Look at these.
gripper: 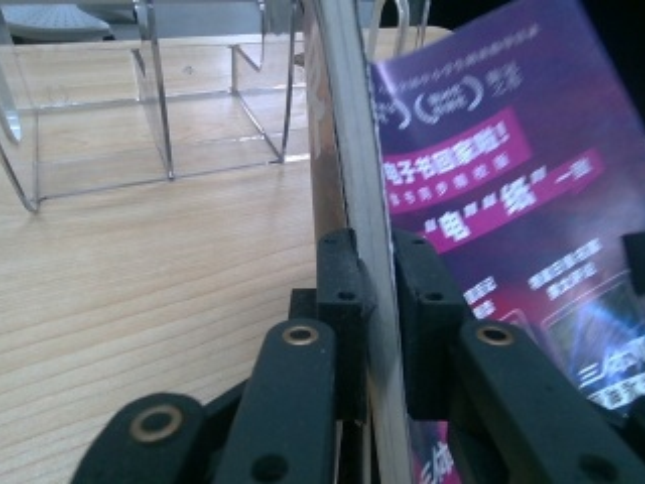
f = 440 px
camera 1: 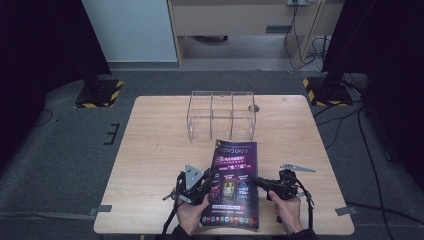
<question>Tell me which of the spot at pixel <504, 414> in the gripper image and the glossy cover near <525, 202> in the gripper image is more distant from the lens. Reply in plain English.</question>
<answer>Probably the glossy cover near <525, 202> in the gripper image.</answer>
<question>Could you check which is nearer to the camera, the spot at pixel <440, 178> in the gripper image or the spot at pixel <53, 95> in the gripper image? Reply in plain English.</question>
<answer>Going with the spot at pixel <440, 178> in the gripper image.</answer>
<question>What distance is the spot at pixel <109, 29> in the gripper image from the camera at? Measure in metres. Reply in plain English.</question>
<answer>I'd estimate 1.776 meters.</answer>
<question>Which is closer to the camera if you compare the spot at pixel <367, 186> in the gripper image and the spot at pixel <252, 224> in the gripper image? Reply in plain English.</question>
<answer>The spot at pixel <367, 186> in the gripper image, it seems.</answer>
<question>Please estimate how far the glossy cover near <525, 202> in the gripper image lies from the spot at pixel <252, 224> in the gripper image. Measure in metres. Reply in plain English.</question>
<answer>~0.158 meters</answer>
